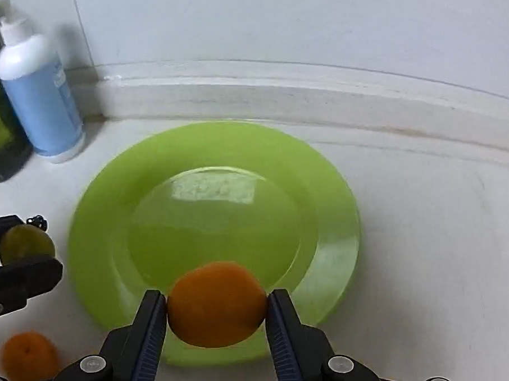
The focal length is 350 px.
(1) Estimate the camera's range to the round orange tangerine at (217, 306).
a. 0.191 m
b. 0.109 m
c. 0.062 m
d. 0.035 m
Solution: b
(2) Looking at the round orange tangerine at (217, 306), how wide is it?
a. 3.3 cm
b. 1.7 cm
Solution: a
